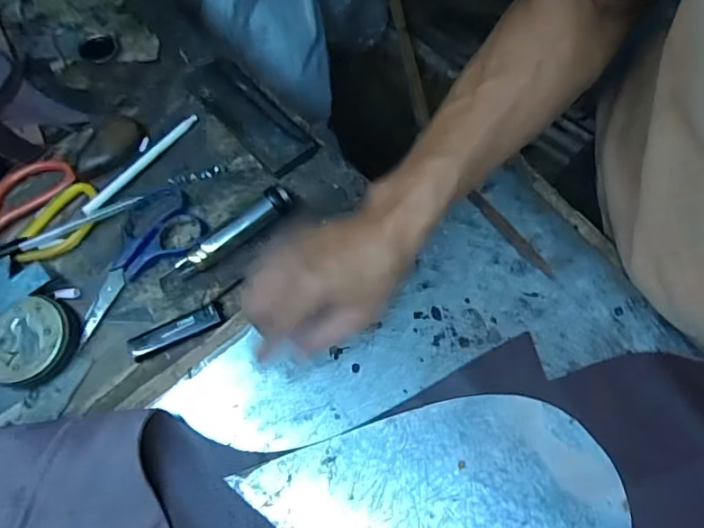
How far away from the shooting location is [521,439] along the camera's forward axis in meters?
0.395

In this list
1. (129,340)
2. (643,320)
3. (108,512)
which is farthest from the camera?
(129,340)

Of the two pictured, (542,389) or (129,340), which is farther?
(129,340)

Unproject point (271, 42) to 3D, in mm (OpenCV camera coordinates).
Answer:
(-156, -439, 1093)

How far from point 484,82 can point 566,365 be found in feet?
0.771

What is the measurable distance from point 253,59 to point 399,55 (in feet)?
2.323

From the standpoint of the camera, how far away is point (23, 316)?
0.456m

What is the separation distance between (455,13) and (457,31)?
53 millimetres

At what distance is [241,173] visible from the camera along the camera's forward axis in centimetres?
53.1

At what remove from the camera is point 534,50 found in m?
0.357

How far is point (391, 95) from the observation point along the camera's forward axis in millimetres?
1698

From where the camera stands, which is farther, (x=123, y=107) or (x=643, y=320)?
(x=123, y=107)

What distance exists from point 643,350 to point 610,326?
0.033 metres

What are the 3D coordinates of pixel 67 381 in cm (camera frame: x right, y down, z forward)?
(-24.3, 10.3, 45.9)

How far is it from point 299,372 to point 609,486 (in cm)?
26.5

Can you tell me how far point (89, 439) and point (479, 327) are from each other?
1.023 ft

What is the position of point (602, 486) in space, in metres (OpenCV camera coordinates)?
(0.199, 0.176, 0.378)

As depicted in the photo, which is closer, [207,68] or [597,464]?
[597,464]

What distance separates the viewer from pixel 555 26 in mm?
351

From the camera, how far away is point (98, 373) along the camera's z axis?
0.462 meters

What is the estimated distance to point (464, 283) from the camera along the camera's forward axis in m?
0.444

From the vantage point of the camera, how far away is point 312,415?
1.359 feet

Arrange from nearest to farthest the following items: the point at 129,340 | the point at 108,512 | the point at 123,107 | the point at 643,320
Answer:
1. the point at 108,512
2. the point at 643,320
3. the point at 129,340
4. the point at 123,107
